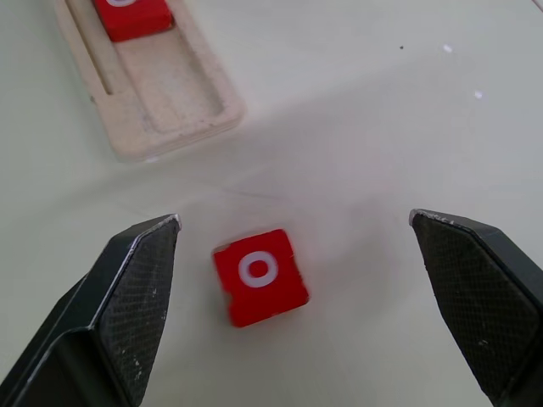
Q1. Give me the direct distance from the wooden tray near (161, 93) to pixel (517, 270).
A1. approximately 151 millimetres

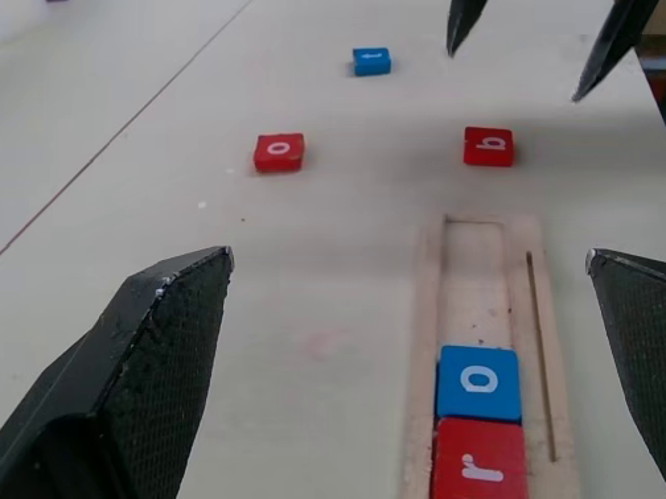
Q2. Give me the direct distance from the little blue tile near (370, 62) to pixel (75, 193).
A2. approximately 230 millimetres

